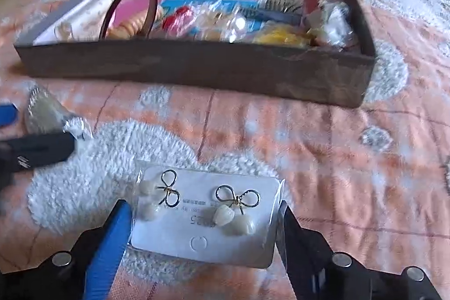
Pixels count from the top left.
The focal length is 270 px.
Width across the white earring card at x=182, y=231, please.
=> 3.9 centimeters
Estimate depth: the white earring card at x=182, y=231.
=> 11.1 centimeters
